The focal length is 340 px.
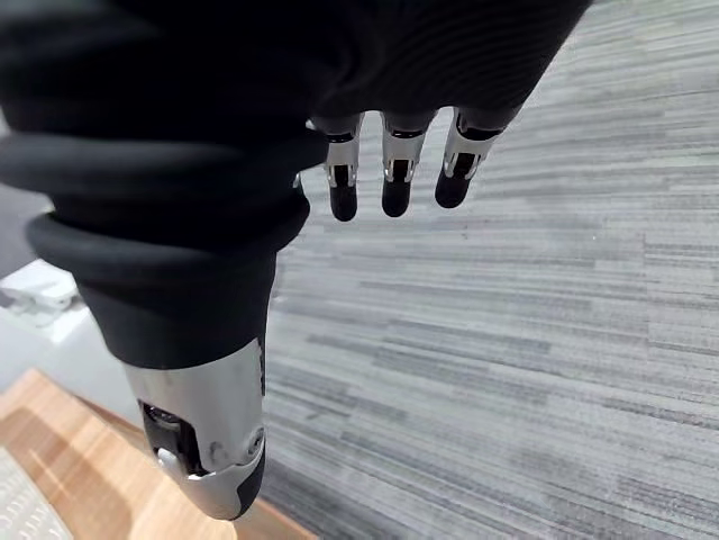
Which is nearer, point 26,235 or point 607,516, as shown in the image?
point 26,235

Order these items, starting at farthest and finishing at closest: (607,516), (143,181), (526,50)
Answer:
(607,516) → (526,50) → (143,181)

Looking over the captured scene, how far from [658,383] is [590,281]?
22.8cm

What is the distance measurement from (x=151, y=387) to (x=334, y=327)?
2.827ft

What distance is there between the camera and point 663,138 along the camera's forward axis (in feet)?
2.789

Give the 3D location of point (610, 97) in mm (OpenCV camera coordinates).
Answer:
(766, -547, 991)

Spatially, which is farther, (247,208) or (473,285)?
(473,285)

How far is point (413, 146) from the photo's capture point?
13.9 cm

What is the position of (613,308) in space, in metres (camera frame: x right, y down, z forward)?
(0.531, 0.051, 0.683)

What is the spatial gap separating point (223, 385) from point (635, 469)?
0.725 meters

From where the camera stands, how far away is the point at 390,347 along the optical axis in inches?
32.47

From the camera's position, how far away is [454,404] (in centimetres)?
69.3

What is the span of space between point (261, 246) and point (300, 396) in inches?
33.09

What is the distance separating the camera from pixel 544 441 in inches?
23.67

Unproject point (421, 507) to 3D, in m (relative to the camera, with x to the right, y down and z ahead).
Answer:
(0.128, 0.404, 0.611)

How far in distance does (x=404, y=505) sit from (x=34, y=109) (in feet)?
2.420

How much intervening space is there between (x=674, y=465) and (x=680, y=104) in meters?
0.928

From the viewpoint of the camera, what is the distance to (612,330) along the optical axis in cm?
66.2

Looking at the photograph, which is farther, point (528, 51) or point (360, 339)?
point (360, 339)

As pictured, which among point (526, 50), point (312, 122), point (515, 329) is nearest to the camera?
point (526, 50)

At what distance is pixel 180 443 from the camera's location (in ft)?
0.227

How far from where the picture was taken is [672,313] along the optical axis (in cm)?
63.9

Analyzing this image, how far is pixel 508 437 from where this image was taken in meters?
0.623
